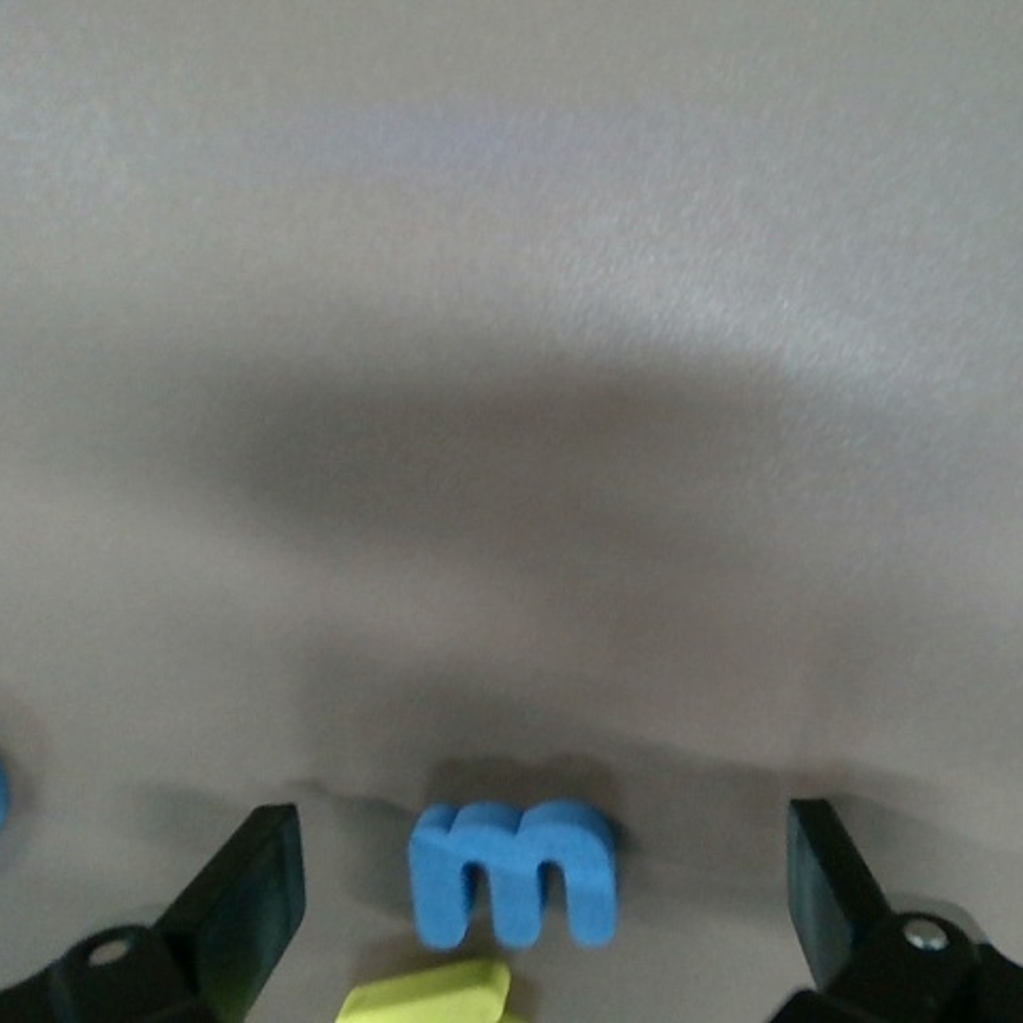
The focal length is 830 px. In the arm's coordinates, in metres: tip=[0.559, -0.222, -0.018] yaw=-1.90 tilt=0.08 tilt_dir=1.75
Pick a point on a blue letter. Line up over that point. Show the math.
Blue letter: pixel (514, 868)
Where the gripper would land: (546, 815)
Gap right in the picture ~ -0.003 m
Gap up in the picture ~ 0.000 m
Picture right, in the arm's axes = (cos(yaw), sin(yaw)) = (cos(-1.90), sin(-1.90)) = (-0.323, -0.946)
Picture up, in the arm's axes = (-sin(yaw), cos(yaw)) = (0.946, -0.323)
Move = gap right * picture right + gap up * picture up = -0.003 * (-0.323, -0.946) + 0.000 * (0.946, -0.323) = (0.001, 0.003) m
Goal = tip + move = (0.559, -0.222) + (0.001, 0.003) = (0.560, -0.219) m
Length of the move = sqrt(0.001**2 + 0.003**2) = 0.003 m
Lined up before moving (within 0.02 m)? 0.003 < 0.02, so yes
